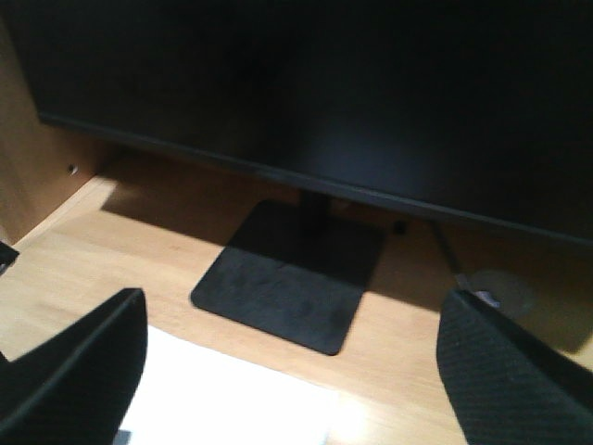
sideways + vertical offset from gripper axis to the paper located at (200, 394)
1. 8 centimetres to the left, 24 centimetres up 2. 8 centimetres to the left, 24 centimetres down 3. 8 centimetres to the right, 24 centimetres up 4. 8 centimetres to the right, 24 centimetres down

2

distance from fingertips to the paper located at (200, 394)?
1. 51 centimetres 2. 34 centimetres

2

